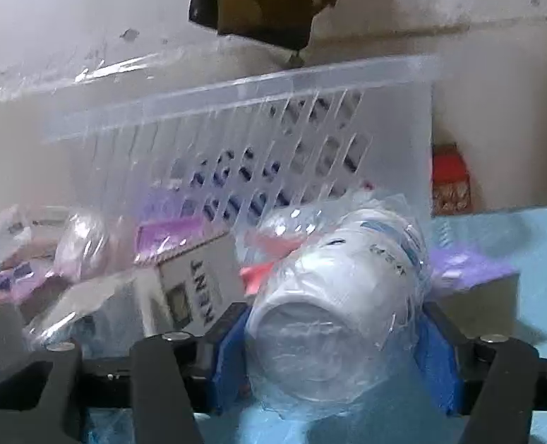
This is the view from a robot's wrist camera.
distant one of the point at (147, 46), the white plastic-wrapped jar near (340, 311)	the point at (147, 46)
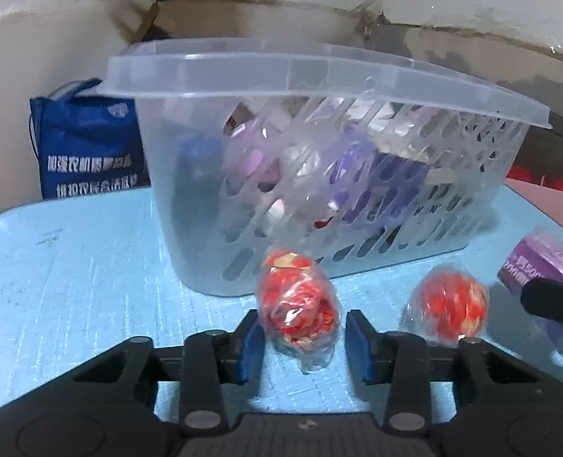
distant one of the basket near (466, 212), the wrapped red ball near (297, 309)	the basket
